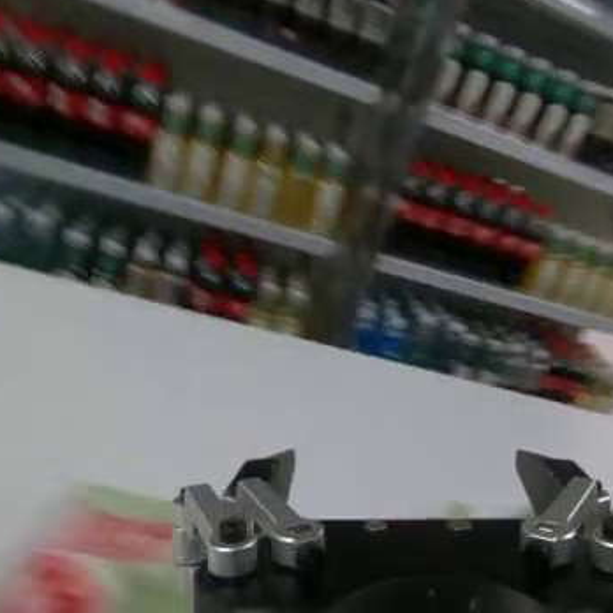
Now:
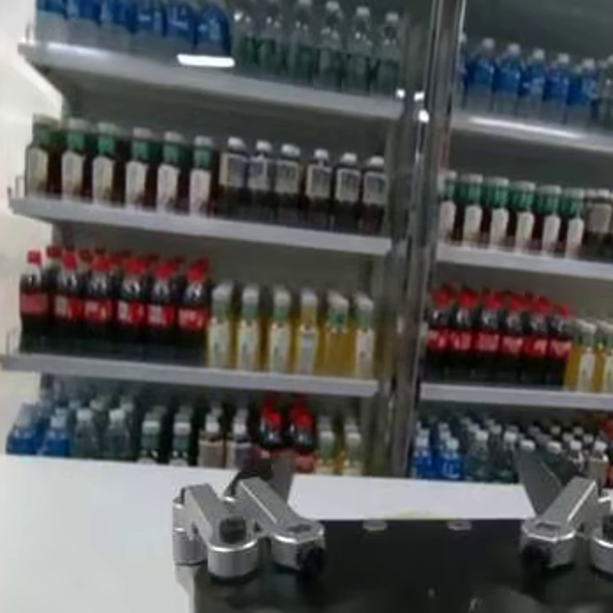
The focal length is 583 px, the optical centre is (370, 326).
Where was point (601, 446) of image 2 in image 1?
[540, 354]
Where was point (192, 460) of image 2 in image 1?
[118, 283]
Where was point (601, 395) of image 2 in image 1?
[554, 304]
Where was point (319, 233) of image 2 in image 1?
[303, 59]
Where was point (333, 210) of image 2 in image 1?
[324, 36]
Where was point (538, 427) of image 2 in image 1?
[483, 322]
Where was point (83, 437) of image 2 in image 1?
out of view
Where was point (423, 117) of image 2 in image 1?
out of view
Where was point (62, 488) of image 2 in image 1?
out of view
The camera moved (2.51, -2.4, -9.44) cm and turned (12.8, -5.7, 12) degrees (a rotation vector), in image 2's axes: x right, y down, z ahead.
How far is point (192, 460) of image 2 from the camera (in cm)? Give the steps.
Match in image 1: (118, 283)
Lens distortion: small
Corrected for the turn = (118, 283) rotated by (-12.8, 5.7, -12) degrees = (190, 459)
Shift in x = 190 - 192 = -2 px, too small to triangulate
Estimated depth ~ 145.6 cm
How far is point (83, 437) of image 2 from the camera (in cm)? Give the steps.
Match in image 1: out of view, so can't triangulate
Estimated depth ~ 137.2 cm
